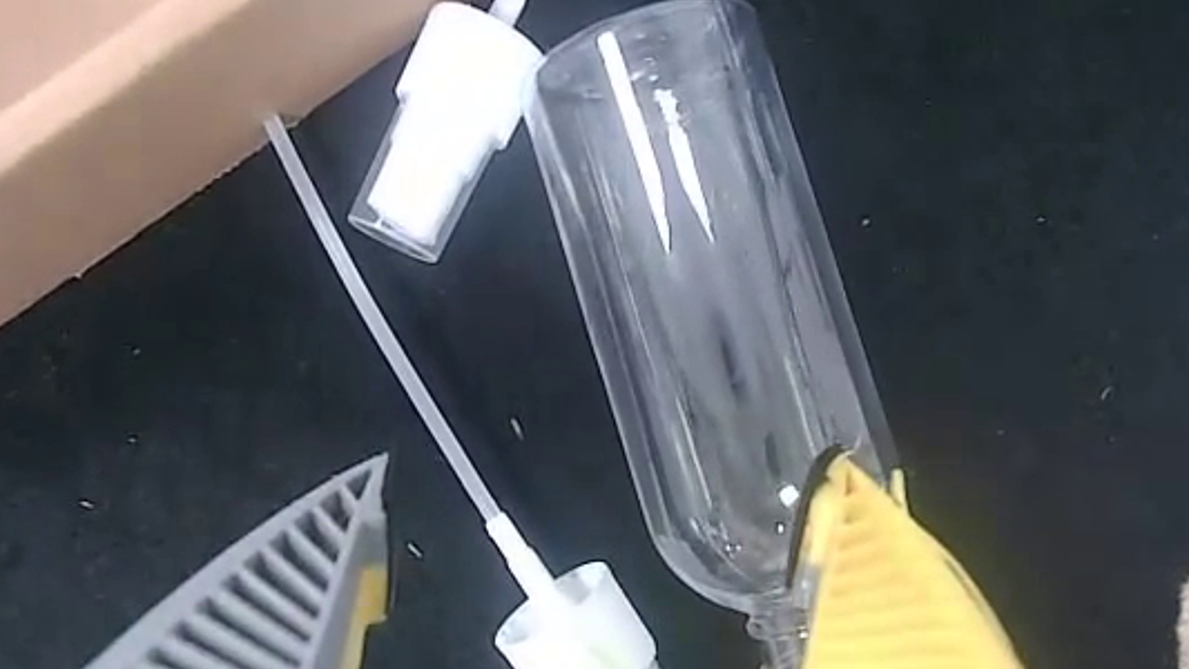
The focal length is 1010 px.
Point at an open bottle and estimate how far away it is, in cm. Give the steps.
Pixel: (710, 291)
Endpoints: (605, 386), (851, 310)
Size in the image = √((851 - 605)² + (386 - 310)²) = 257 px
True size ≈ 4.2 cm
Depth = focal length × true size / size in the image = 1010 × 4.2 / 257 = 16.5 cm
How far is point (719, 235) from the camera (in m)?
0.16
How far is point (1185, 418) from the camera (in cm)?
19.9
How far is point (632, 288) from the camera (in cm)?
16.7
